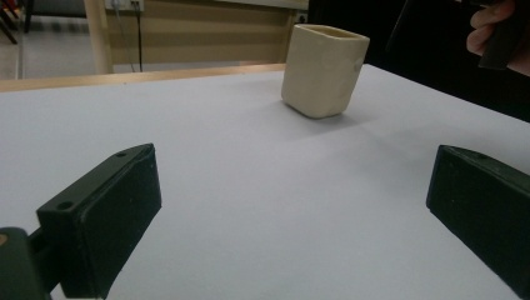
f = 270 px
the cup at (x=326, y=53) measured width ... 10 centimeters
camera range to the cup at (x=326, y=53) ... 32 centimeters
